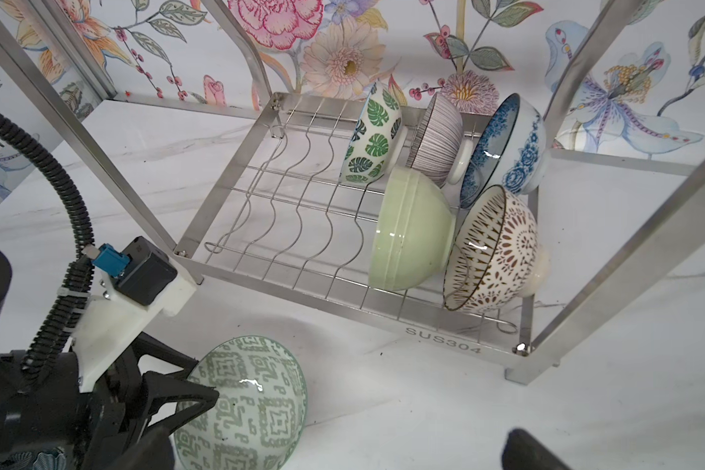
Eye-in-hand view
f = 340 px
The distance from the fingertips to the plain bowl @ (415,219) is 21 centimetres.
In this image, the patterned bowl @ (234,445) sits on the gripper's left.
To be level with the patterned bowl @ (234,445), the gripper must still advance 15 centimetres.
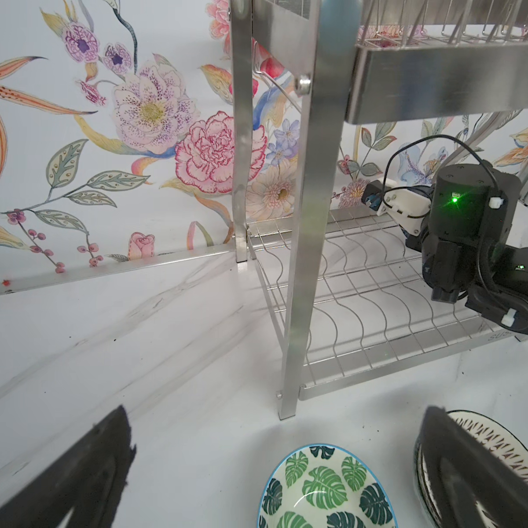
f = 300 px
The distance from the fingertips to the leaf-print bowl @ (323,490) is 28 centimetres.
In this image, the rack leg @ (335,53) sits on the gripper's right.
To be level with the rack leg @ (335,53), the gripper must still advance 9 centimetres.
